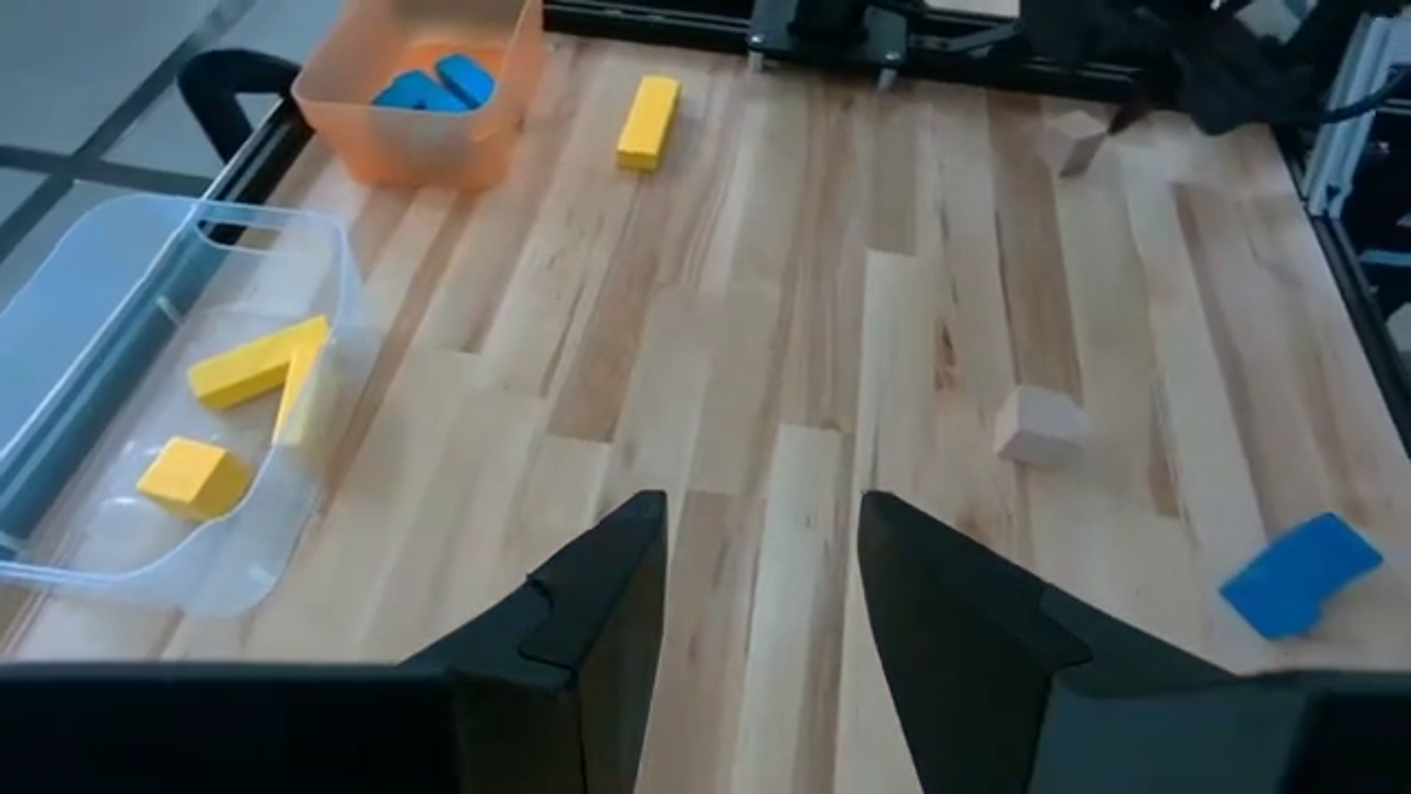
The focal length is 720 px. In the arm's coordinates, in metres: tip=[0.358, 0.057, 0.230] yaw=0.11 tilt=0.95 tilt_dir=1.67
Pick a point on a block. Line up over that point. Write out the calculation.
Block: pixel (192, 481)
Spot straight below the gripper: (725, 761)
Gap right in the image ≈ -0.252 m
Gap up in the image ≈ 0.111 m
Image right, in the arm's axes = (cos(yaw), sin(yaw)) = (cos(0.11), sin(0.11)) = (0.994, 0.110)
Image up, in the arm's axes = (-sin(yaw), cos(yaw)) = (-0.110, 0.994)
Move = gap right * image right + gap up * image up = -0.252 * (0.994, 0.110) + 0.111 * (-0.110, 0.994) = (-0.263, 0.083) m
Target = tip + move = (0.358, 0.057) + (-0.263, 0.083) = (0.095, 0.140) m
Distance to move = sqrt((-0.263)^2 + 0.083^2) = 0.276 m
Lined up before moving (within 0.02 m)? 0.276 >= 0.02, so no
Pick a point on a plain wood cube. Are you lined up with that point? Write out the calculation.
Plain wood cube: pixel (1041, 422)
Spot straight below the gripper: (725, 761)
Gap right in the image ≈ 0.166 m
Gap up in the image ≈ 0.156 m
Image right, in the arm's axes = (cos(yaw), sin(yaw)) = (cos(0.11), sin(0.11)) = (0.994, 0.110)
Image up, in the arm's axes = (-sin(yaw), cos(yaw)) = (-0.110, 0.994)
Move = gap right * image right + gap up * image up = 0.166 * (0.994, 0.110) + 0.156 * (-0.110, 0.994) = (0.148, 0.173) m
Target = tip + move = (0.358, 0.057) + (0.148, 0.173) = (0.506, 0.230) m
Distance to move = sqrt(0.148^2 + 0.173^2) = 0.228 m
Lined up (within 0.02 m)? 0.228 >= 0.02, so no
